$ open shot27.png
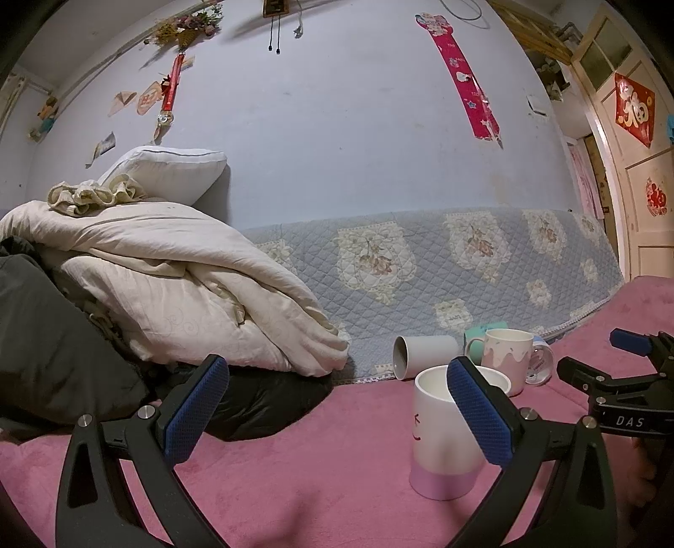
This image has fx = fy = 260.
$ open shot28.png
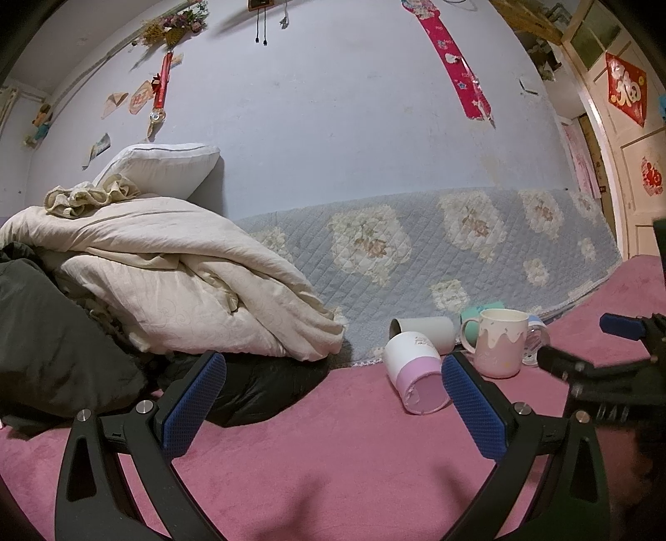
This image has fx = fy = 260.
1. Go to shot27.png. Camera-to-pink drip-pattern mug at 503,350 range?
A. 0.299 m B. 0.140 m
A
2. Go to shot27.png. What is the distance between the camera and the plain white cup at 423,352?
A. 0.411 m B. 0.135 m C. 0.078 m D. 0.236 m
A
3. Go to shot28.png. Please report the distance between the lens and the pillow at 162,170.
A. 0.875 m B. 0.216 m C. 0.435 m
C
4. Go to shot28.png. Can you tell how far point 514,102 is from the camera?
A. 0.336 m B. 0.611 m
B
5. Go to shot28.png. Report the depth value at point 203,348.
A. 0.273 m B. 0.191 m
A
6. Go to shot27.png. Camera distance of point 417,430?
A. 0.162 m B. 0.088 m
A
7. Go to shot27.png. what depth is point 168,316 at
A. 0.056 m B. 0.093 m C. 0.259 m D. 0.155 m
C
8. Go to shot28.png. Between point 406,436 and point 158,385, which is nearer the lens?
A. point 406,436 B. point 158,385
A
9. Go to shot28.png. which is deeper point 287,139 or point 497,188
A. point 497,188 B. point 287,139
B
